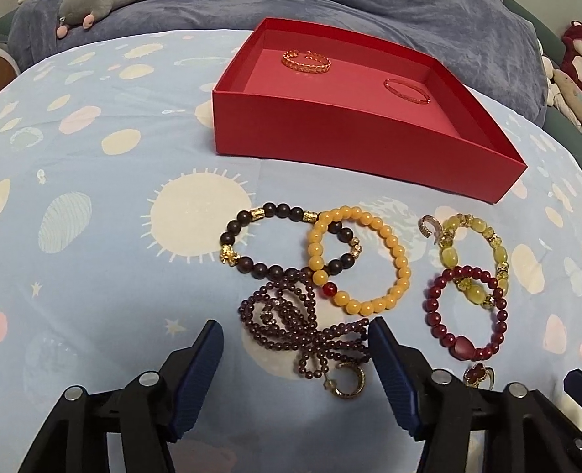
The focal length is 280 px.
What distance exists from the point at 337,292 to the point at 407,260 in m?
0.049

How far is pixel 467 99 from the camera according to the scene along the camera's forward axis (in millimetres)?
241

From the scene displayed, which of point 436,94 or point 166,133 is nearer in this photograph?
point 166,133

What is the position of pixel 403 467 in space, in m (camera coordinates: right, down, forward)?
(0.054, 0.109, 0.091)

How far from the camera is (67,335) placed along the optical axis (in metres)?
0.103

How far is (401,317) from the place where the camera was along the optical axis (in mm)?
137

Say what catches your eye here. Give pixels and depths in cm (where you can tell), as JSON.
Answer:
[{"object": "dark bead bracelet", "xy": [247, 244]}, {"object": "red bead bracelet", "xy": [465, 313]}, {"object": "tablecloth", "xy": [78, 272], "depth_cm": 12.3}, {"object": "gold ear cuff", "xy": [349, 384], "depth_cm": 11.5}, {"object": "red box", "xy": [366, 153], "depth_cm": 17.8}, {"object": "orange bead bracelet", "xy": [360, 262]}]

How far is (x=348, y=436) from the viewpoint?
0.100m

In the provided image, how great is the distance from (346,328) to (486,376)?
3.77 inches

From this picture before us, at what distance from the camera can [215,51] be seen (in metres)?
0.302

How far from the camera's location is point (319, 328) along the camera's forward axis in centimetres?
12.9

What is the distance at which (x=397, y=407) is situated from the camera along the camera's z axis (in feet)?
0.247

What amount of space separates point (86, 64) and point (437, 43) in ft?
3.504

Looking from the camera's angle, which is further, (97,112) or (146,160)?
(97,112)

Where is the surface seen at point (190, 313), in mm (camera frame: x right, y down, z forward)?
(-48, 36, 124)

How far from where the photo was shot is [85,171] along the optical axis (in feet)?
0.534

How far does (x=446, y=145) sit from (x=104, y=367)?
9.35 inches

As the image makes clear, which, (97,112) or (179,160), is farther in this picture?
(97,112)
